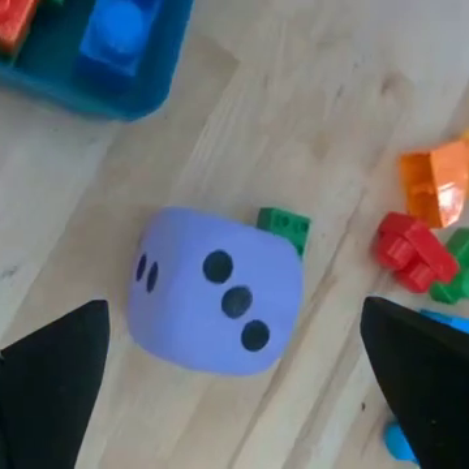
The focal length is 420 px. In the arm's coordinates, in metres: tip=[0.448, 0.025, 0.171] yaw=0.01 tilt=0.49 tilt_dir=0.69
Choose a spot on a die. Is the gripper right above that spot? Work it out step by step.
Die: at (218, 271)
Going straight down, the gripper lands at: (107, 257)
Gap right in the picture ≈ 0.039 m
Gap up in the picture ≈ -0.001 m
Picture right, in the arm's axes = (cos(yaw), sin(yaw)) = (cos(0.01), sin(0.01)) = (1.000, 0.010)
Picture up, in the arm's axes = (-sin(yaw), cos(yaw)) = (-0.010, 1.000)
Move = gap right · picture right + gap up · picture up = 0.039 · (1.000, 0.010) + (-0.001) · (-0.010, 1.000) = (0.039, -0.001) m
New position = tip + move = (0.448, 0.025) + (0.039, -0.001) = (0.487, 0.024) m
Distance to move = √(0.039² + (-0.001)²) = 0.039 m
Lined up (within 0.02 m)? 0.039 ≥ 0.02, so no
